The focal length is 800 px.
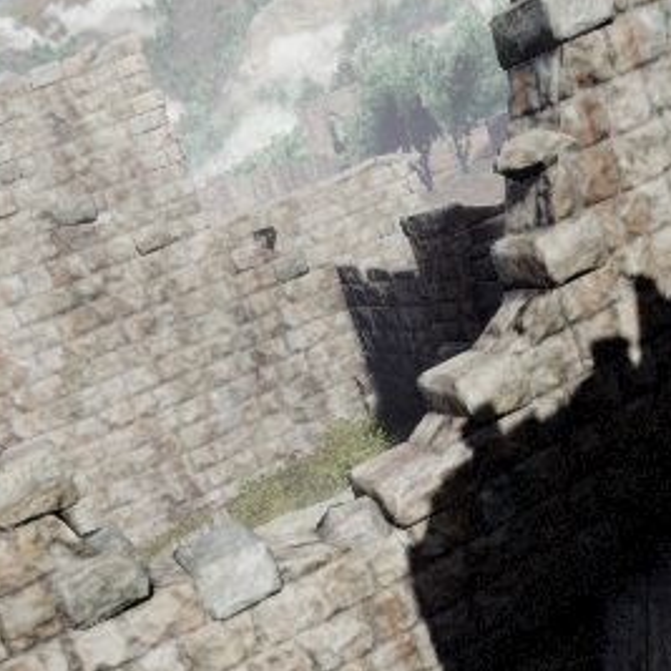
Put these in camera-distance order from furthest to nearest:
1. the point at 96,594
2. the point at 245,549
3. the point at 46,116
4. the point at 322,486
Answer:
1. the point at 46,116
2. the point at 322,486
3. the point at 245,549
4. the point at 96,594

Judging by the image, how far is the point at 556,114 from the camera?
25.6 feet

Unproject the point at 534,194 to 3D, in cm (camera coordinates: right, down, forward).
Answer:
(178, -122, 805)

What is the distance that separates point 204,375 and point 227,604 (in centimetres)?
968

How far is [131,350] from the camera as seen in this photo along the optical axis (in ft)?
49.9

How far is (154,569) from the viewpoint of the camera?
22.1 feet

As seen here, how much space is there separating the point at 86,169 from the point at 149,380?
6.86 m

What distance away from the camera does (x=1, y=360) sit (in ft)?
46.8

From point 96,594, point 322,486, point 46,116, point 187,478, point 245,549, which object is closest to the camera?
point 96,594

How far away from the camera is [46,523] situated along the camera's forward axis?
5881 mm

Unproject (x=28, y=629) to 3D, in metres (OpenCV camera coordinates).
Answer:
(-2.41, 2.30, 5.79)

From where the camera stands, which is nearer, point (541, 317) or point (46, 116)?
point (541, 317)

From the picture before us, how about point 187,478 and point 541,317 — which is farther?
point 187,478

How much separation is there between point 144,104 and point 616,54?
14.1 metres

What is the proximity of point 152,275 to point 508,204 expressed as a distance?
875cm

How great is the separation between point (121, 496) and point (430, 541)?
9.46m

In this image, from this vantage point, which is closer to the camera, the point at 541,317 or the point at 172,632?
the point at 172,632

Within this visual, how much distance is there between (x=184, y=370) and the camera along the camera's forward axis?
616 inches

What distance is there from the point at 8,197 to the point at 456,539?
35.5ft

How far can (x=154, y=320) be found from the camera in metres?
15.4

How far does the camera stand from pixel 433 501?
7.18 metres

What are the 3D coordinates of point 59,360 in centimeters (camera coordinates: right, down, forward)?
(-520, 51, 1468)

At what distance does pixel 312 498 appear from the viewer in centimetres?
1417
